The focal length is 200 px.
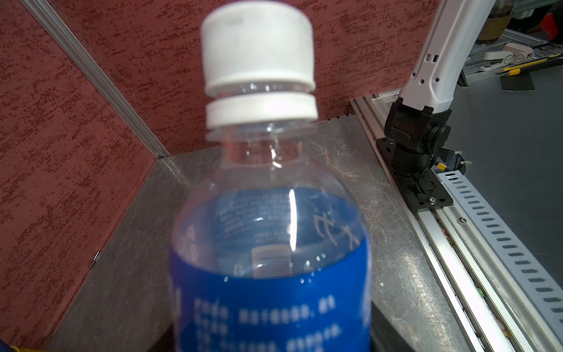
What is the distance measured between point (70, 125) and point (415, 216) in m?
0.831

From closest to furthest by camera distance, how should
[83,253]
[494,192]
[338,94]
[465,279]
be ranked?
[465,279]
[494,192]
[83,253]
[338,94]

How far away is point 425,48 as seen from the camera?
0.286 metres

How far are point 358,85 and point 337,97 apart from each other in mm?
70

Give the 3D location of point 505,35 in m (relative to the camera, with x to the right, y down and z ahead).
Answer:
(0.754, -0.435, 0.658)

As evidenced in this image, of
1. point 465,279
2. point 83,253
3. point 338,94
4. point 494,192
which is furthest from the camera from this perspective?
point 338,94

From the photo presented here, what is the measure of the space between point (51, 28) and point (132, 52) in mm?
170

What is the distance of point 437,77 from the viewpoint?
0.280 metres

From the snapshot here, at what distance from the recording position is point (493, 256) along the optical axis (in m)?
0.298

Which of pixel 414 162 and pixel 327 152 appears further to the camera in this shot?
pixel 327 152

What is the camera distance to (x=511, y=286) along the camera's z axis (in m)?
0.271

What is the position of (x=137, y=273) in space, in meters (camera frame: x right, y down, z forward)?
(-0.313, 0.205, 0.435)

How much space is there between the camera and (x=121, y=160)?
0.636 m

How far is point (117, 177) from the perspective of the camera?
2.011ft

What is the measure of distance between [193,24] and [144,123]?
14.74 inches

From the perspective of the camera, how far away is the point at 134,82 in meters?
0.618

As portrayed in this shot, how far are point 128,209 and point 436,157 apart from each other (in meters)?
0.782

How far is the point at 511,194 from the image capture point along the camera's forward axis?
0.349 meters

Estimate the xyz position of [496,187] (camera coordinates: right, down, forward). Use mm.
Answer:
(401, 22, 365)

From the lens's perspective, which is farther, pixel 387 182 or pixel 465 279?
pixel 387 182

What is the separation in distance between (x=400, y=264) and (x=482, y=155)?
11.82 inches

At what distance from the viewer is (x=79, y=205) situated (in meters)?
0.504

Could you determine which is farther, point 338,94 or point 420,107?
point 338,94
